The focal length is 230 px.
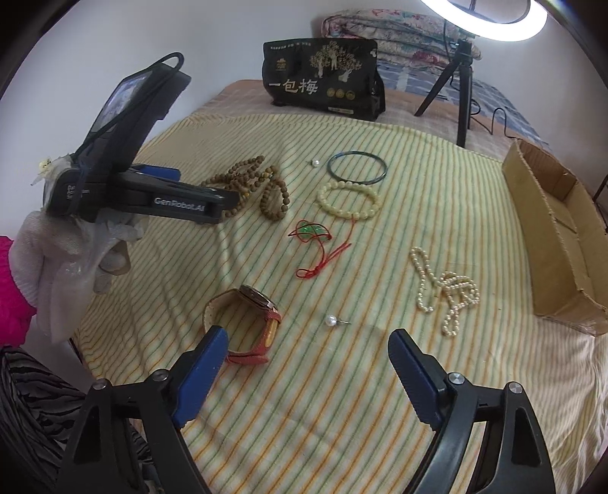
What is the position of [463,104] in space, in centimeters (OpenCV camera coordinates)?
(25.0, -25.3, 24.2)

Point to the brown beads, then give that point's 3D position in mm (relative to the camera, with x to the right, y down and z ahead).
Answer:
(262, 186), at (-49, -89, 254)

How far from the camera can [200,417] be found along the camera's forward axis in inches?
5.30

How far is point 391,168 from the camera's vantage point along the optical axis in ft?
0.828

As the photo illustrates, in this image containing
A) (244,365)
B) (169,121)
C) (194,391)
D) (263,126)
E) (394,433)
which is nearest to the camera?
(194,391)

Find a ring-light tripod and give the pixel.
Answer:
(461, 87)

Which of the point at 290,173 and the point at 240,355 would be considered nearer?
the point at 240,355

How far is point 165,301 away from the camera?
0.628ft

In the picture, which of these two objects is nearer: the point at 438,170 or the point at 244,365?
the point at 244,365

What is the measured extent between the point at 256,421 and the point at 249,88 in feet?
2.286

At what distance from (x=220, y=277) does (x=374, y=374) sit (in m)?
0.148

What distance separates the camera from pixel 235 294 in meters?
0.174

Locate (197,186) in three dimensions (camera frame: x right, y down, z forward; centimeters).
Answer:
(-7.7, -5.5, 14.8)

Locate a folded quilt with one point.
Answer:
(380, 22)

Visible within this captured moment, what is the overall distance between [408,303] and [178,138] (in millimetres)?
470

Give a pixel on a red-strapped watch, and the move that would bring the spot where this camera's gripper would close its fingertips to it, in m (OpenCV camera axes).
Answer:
(247, 323), offset (-0.046, 0.009, 0.044)

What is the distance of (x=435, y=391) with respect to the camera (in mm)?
62

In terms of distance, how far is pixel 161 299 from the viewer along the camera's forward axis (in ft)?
0.631

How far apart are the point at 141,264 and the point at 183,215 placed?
135mm

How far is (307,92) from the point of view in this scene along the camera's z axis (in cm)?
34.1

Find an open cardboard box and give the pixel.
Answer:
[551, 232]

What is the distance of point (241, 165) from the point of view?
0.871 ft
